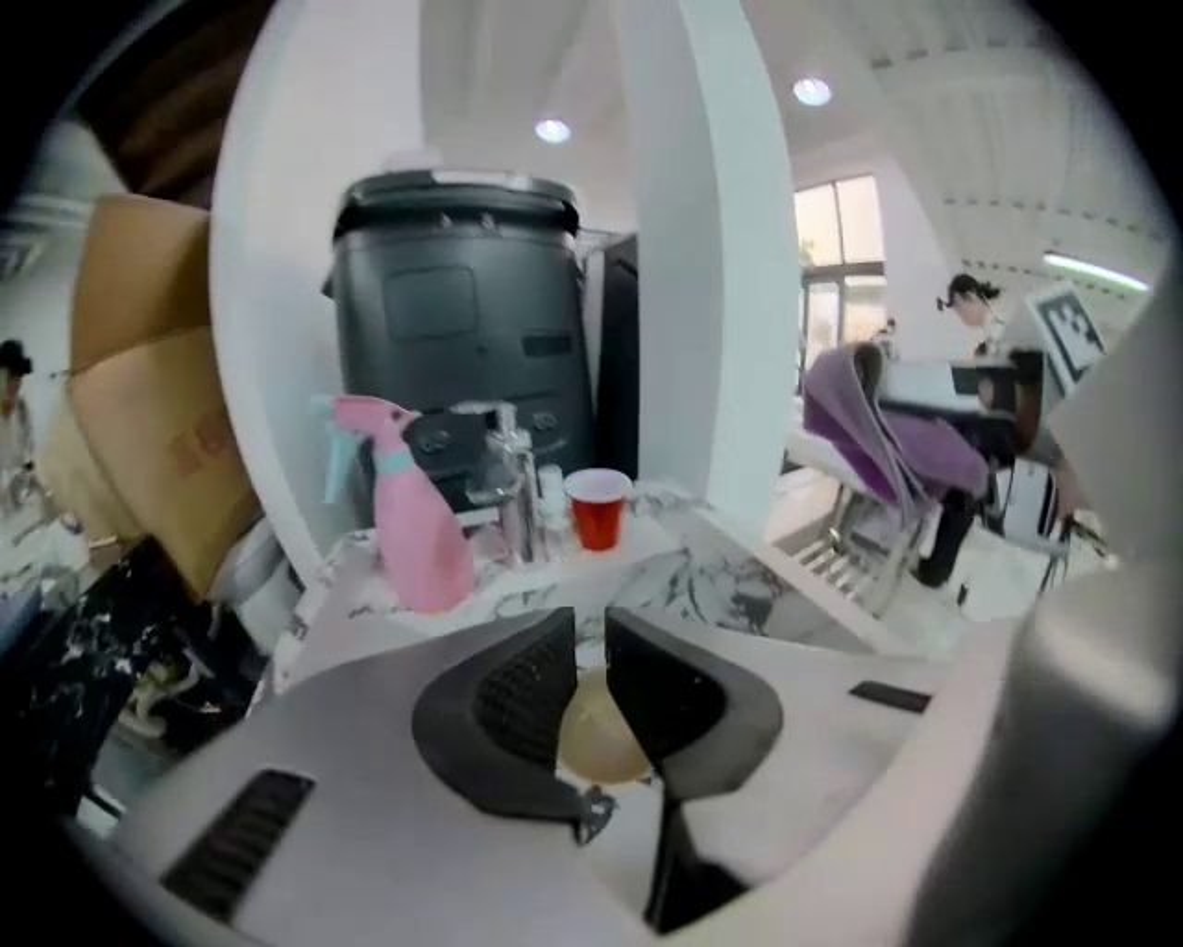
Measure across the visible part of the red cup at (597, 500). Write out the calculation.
Real span ≈ 9.7 cm
Opposite edges: (597, 468), (597, 552)
Span in pixels = 552 - 468 = 84 px
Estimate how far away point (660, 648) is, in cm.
7.1
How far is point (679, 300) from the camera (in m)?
0.417
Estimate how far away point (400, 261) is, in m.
0.359
